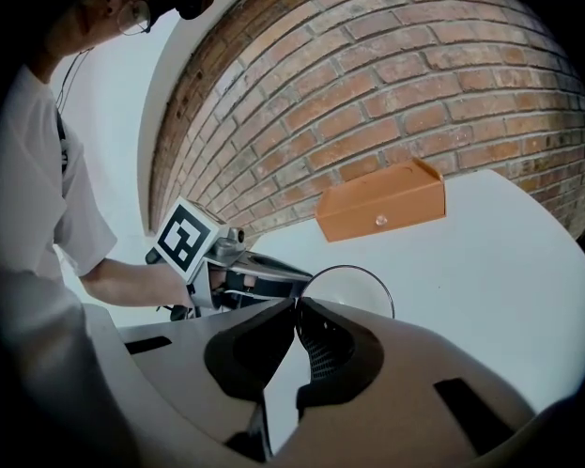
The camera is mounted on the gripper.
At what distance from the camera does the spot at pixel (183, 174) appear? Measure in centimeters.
58.8 centimeters
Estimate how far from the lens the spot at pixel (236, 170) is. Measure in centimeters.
46.2 centimeters
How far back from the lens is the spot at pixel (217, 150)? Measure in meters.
0.434 meters
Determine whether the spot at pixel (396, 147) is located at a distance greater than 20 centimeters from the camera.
Yes
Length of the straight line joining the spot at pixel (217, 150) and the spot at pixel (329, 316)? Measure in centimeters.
57.8 centimeters
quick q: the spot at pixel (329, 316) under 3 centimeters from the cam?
No
